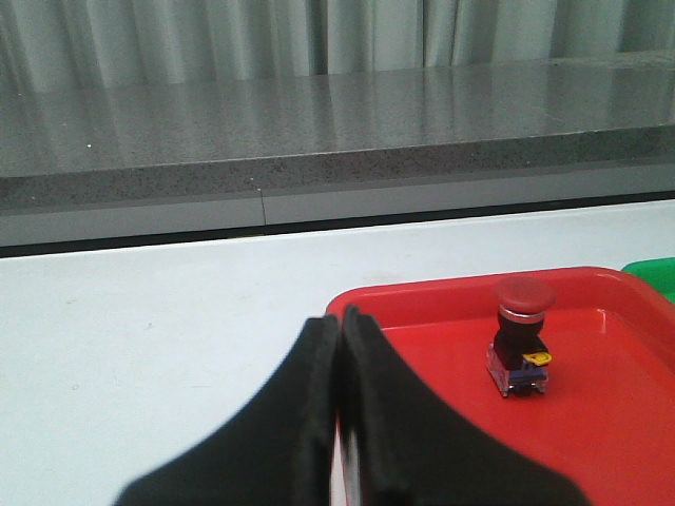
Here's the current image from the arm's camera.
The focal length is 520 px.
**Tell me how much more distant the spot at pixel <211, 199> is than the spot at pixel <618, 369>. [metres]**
0.220m.

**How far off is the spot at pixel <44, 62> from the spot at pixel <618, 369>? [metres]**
1.113m.

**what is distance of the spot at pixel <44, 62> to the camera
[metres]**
1.040m.

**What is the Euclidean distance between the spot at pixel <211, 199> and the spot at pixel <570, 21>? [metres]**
0.976m.

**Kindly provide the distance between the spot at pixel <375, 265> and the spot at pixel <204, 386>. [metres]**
0.224m.

